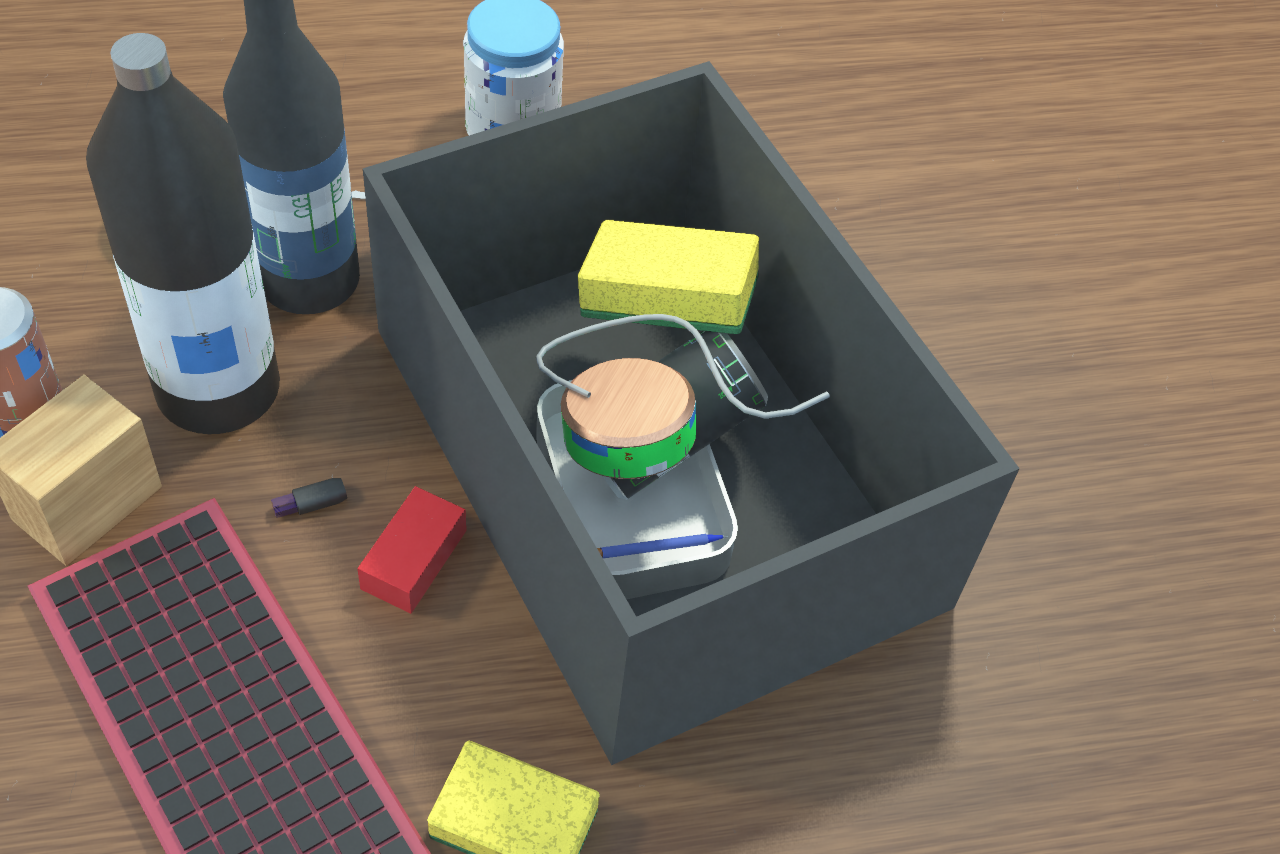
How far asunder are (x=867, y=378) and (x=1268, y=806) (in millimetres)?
371

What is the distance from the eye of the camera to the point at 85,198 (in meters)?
1.253

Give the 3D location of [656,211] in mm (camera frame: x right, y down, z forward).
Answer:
(13, -164, 1233)

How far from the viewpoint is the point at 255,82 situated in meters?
1.036

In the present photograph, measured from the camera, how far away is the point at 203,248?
38.87 inches

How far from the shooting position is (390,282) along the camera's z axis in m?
1.104

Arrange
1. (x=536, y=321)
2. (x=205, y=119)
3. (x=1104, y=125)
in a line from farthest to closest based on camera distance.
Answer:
(x=1104, y=125)
(x=536, y=321)
(x=205, y=119)

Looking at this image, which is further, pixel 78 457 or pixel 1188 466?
pixel 1188 466

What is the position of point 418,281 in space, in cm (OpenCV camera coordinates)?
(-14.0, -9.2, 102.9)

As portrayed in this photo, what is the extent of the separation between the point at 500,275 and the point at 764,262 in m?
0.198

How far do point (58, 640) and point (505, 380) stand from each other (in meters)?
0.353

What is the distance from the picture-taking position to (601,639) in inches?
36.59

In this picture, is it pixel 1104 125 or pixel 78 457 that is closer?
pixel 78 457

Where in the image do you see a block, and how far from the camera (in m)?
[75,469], 1.017 m

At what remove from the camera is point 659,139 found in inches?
46.00

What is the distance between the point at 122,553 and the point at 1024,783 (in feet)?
1.962

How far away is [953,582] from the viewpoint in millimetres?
1056

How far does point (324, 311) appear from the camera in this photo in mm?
1205
